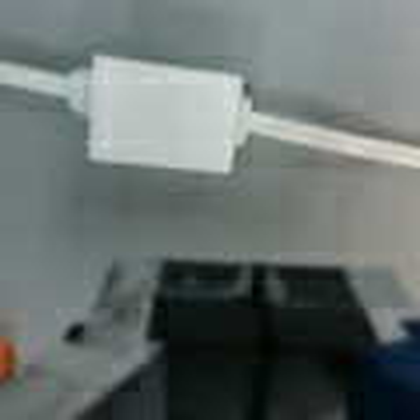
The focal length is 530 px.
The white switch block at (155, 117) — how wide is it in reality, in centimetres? about 2.9 centimetres
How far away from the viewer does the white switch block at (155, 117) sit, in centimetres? about 15.8 centimetres
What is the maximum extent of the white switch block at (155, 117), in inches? about 1.7 inches
